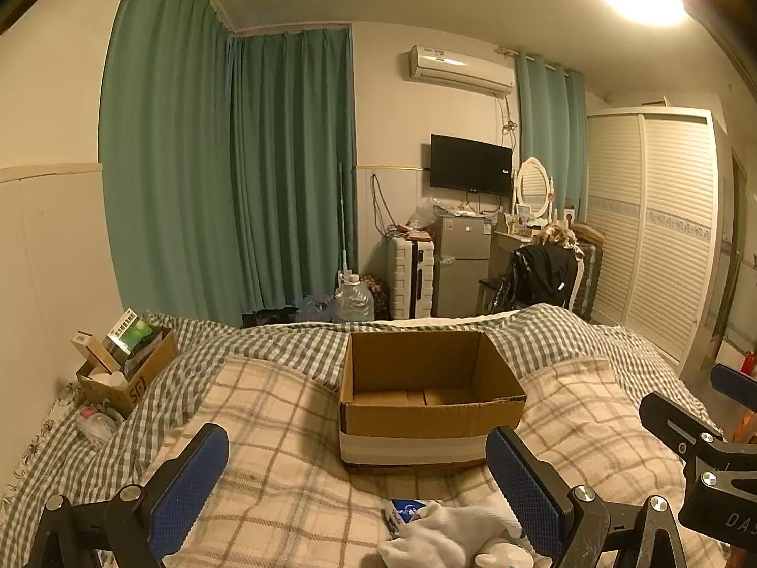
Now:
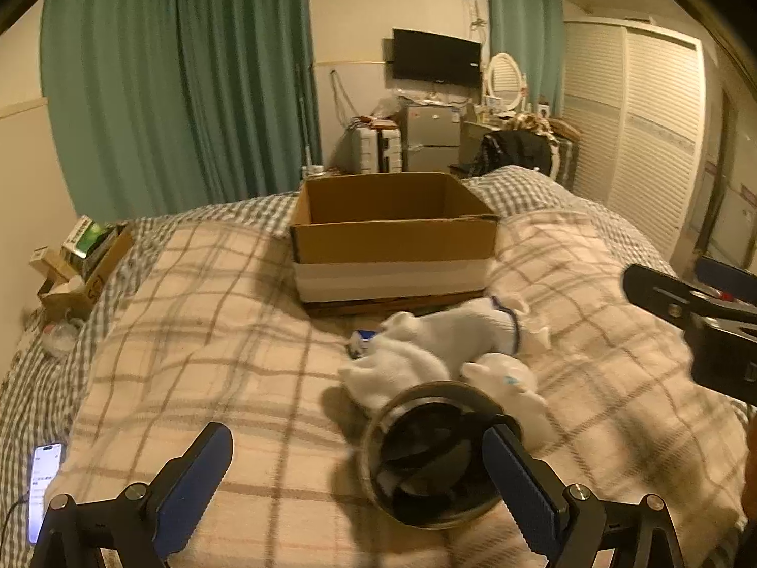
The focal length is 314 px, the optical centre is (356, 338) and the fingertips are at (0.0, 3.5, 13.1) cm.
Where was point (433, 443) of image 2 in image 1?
out of view
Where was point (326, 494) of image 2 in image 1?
out of view
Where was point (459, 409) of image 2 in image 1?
out of view
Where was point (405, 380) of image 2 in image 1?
[432, 562]
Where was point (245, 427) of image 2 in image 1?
out of view
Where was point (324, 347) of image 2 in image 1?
[363, 514]
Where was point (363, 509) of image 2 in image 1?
out of view
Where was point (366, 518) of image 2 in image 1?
out of view
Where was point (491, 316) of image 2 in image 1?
[504, 517]
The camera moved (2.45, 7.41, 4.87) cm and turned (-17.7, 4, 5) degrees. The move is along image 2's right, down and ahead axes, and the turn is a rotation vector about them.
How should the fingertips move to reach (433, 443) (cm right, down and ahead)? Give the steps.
Same point in image 1: out of view, so can't triangulate
Estimated depth ≈ 12.8 cm
Right of the camera ≈ 3.3 cm
Down from the camera ≈ 4.6 cm
Offset = (right, down, depth) - fingertips = (3.3, 4.6, 12.8) - (0.0, 3.5, 13.1) = (3.3, 1.1, -0.3) cm
Is that point where the fingertips would close? maybe
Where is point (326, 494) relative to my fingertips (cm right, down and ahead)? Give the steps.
Same point in image 1: out of view, so can't triangulate
Estimated depth ≈ 14.9 cm
Right of the camera ≈ -1.5 cm
Down from the camera ≈ 8.2 cm
Offset = (right, down, depth) - fingertips = (-1.5, 8.2, 14.9) - (0.0, 3.5, 13.1) = (-1.5, 4.7, 1.8) cm
Is that point where the fingertips would close? no
